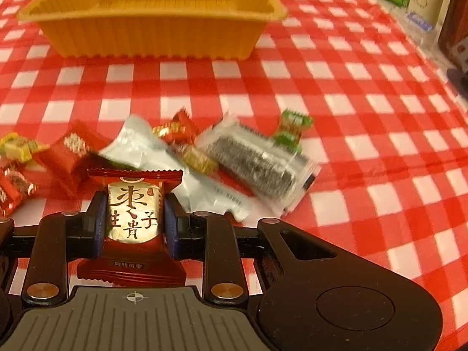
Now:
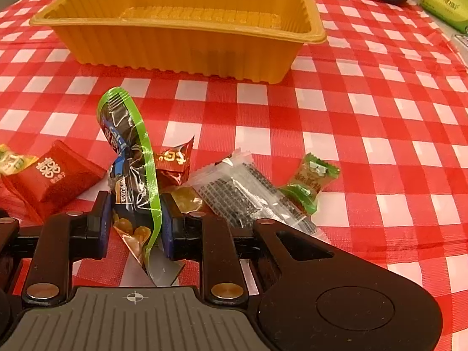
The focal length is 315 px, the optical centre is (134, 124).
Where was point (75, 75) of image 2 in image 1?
[61, 67]
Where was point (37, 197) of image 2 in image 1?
[67, 170]
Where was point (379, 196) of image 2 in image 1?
[347, 138]
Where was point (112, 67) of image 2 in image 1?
[96, 56]
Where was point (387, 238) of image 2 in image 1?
[361, 168]
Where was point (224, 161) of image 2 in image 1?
[219, 123]
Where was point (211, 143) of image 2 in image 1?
[202, 111]
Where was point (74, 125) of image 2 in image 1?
[74, 110]
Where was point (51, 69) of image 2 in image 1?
[34, 65]
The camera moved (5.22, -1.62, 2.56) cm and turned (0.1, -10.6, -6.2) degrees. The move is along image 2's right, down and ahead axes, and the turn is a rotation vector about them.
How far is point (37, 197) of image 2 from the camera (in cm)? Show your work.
Same point in image 1: (67, 170)
Lens distortion: too large to triangulate
Depth ≈ 19.0 cm
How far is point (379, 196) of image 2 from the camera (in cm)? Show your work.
Same point in image 1: (347, 138)
Lens distortion: too large to triangulate
Depth ≈ 16.8 cm
